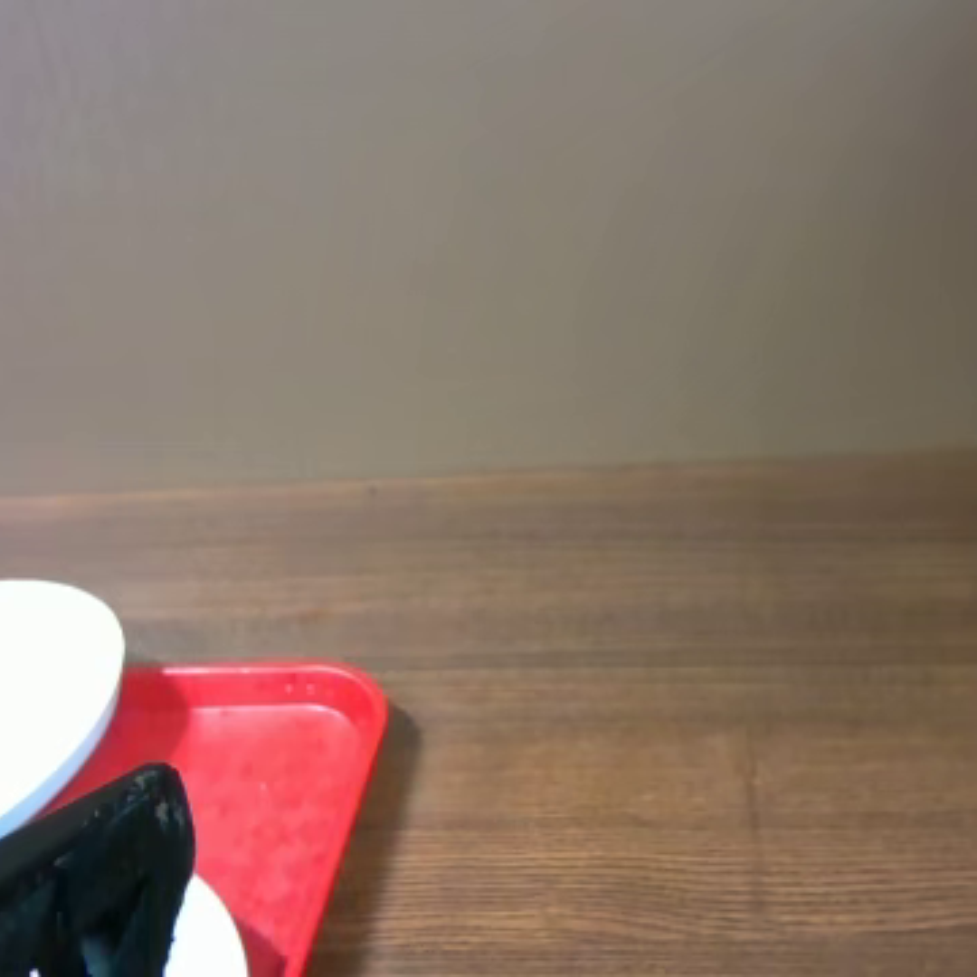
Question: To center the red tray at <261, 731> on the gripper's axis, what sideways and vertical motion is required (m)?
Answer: 0.156 meters to the left / 0.187 meters down

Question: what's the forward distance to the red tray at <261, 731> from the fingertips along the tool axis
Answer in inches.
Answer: 9.1 inches

